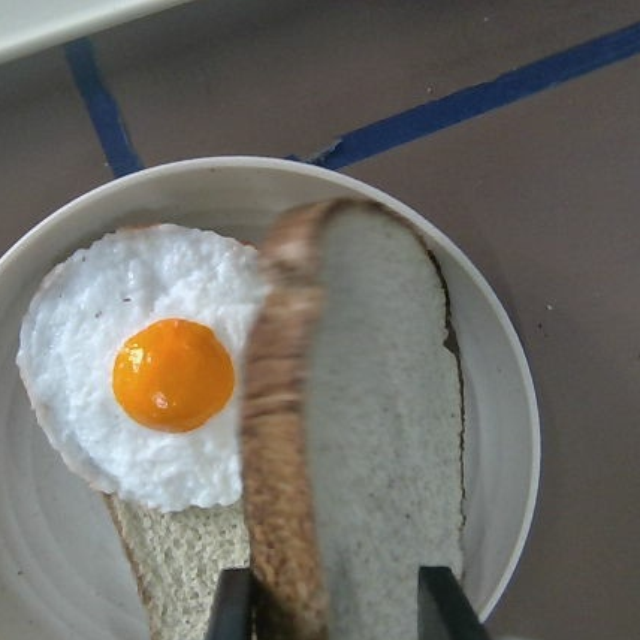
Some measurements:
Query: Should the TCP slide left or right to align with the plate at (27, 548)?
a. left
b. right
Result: a.
